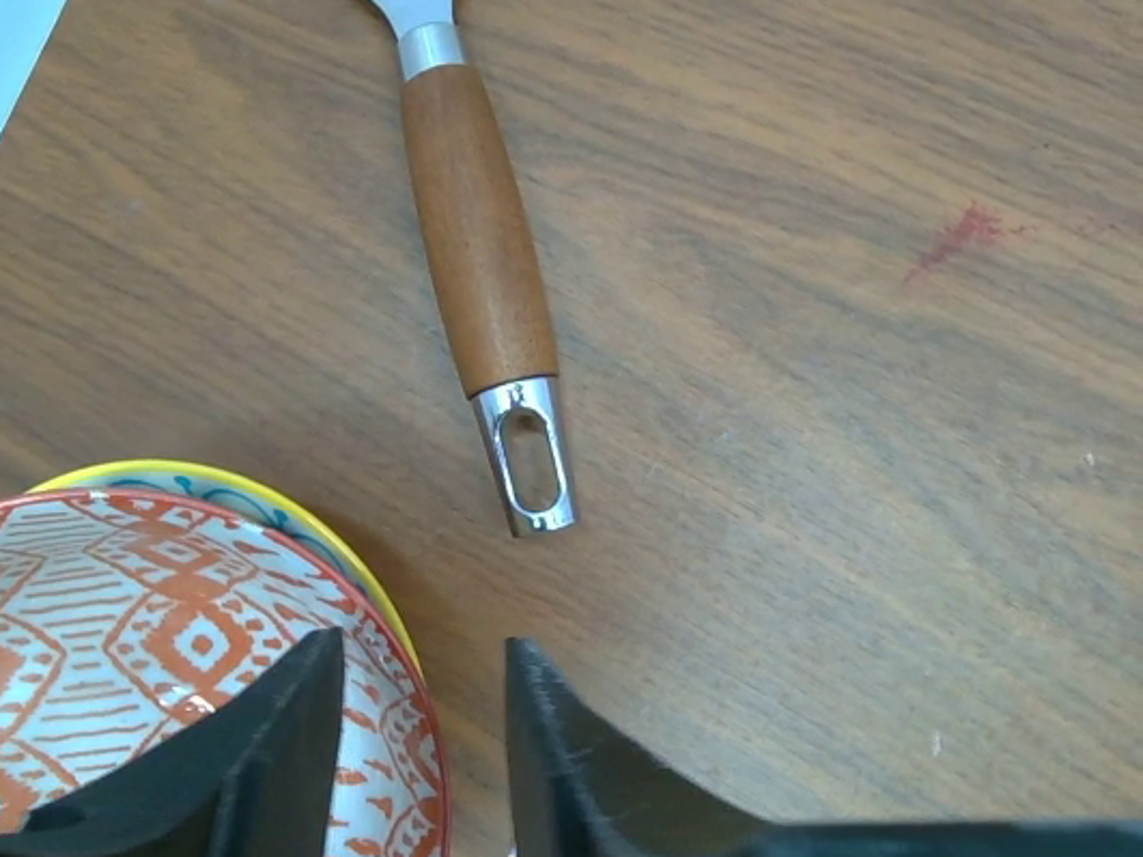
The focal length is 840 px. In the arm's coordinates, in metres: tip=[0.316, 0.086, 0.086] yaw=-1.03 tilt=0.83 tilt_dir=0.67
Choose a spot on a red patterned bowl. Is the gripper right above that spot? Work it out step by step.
Red patterned bowl: at (31, 640)
Spot straight below the gripper: (470, 604)
Offset right in the picture ≈ -0.074 m
Offset up in the picture ≈ 0.000 m
Picture right, in the arm's axes = (cos(yaw), sin(yaw)) = (cos(-1.03), sin(-1.03)) = (0.515, -0.857)
Picture up, in the arm's axes = (-sin(yaw), cos(yaw)) = (0.857, 0.515)
Move = offset right * picture right + offset up * picture up = -0.074 * (0.515, -0.857) + 0.000 * (0.857, 0.515) = (-0.038, 0.063) m
New position = tip + move = (0.316, 0.086) + (-0.038, 0.063) = (0.278, 0.149) m
Distance to move = sqrt((-0.038)^2 + 0.063^2) = 0.074 m
Lined up (within 0.02 m)? 0.074 >= 0.02, so no
